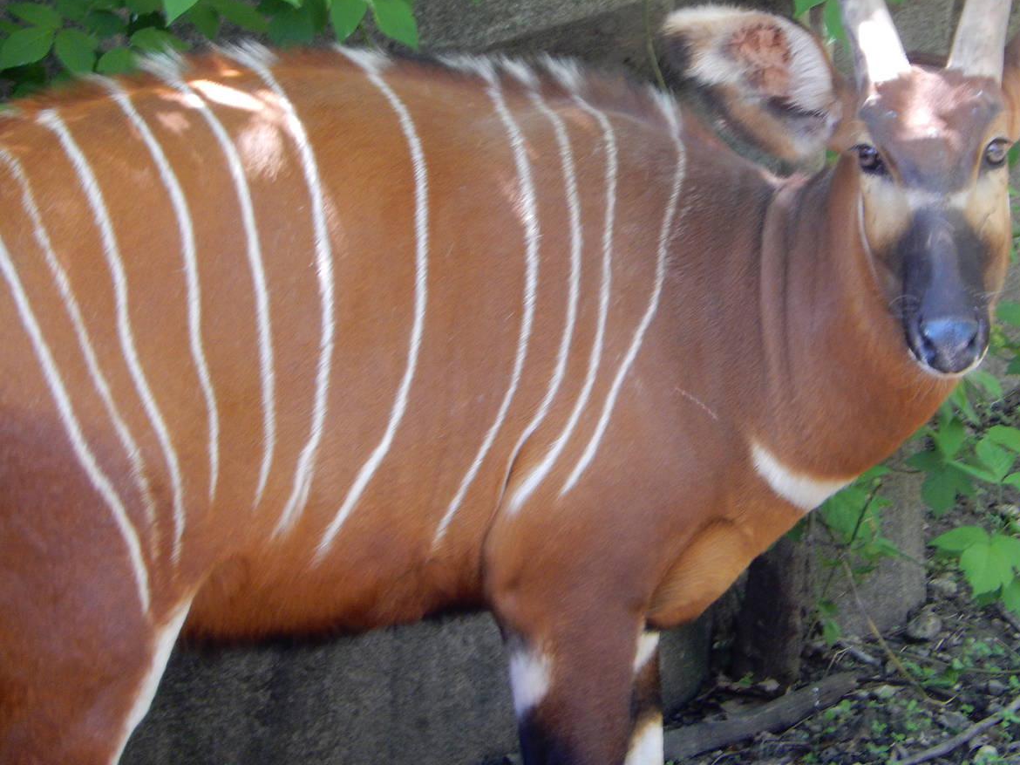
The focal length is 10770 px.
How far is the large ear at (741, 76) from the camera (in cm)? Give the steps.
Edges: (671, 12), (822, 160)
Real size ≈ 22.5 cm
Size in the image = sqrt((822 - 671)^2 + (160 - 12)^2) = 211 px
Depth = focal length * real size / size in the image = 10770 * 22.5 / 211 = 1148.5 cm
